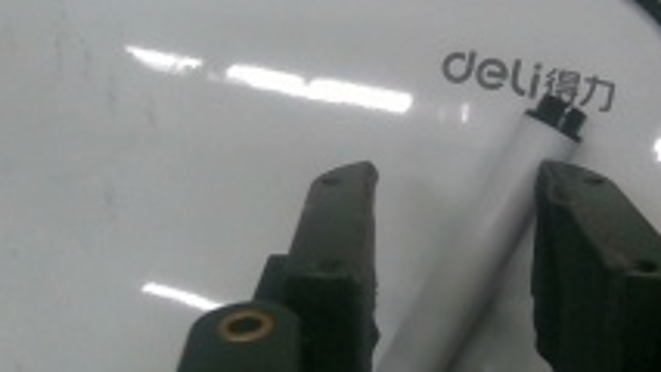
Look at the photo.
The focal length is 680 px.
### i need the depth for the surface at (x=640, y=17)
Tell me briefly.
Roughly 4.3in from the viewpoint.

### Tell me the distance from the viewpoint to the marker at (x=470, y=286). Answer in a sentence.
It's 4.6in away.

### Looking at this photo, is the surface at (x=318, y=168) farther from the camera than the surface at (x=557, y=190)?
Yes.

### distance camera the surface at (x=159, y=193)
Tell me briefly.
Close to 5.3in.

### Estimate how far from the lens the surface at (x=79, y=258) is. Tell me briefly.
Approximately 5.5in.

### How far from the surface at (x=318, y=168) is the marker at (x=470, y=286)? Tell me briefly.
~1.4in

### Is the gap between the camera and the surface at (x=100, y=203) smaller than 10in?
Yes.

